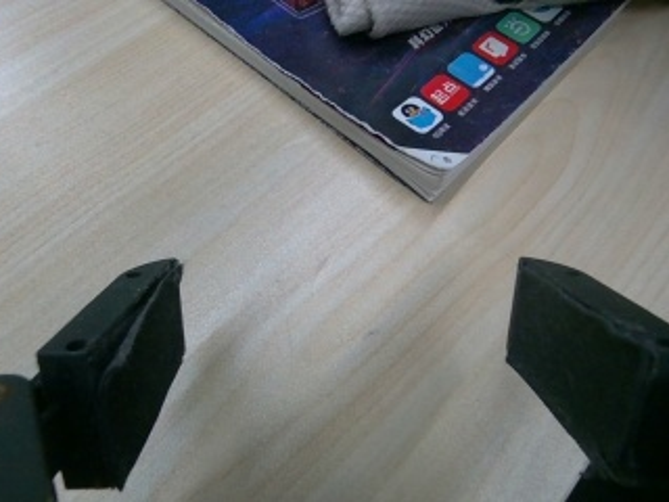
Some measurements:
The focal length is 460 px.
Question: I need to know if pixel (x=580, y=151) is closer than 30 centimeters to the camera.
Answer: Yep.

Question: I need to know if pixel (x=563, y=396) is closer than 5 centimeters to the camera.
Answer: Nope.

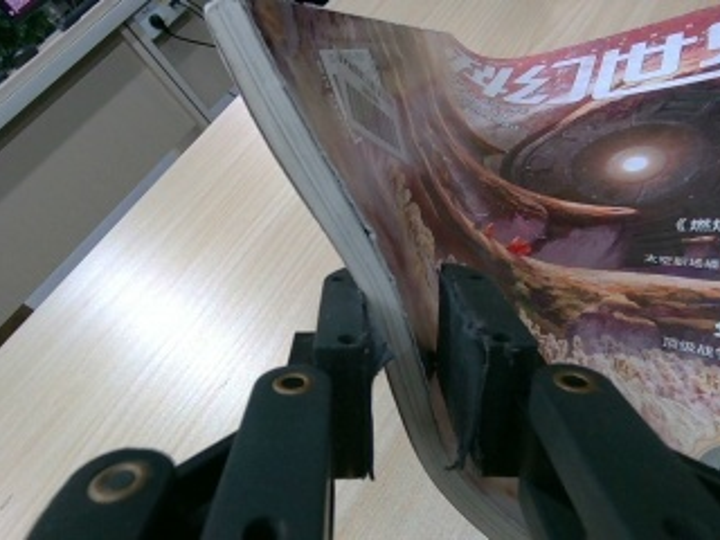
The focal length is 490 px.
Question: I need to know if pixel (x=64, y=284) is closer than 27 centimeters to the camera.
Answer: Nope.

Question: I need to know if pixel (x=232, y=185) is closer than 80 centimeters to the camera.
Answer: Yep.

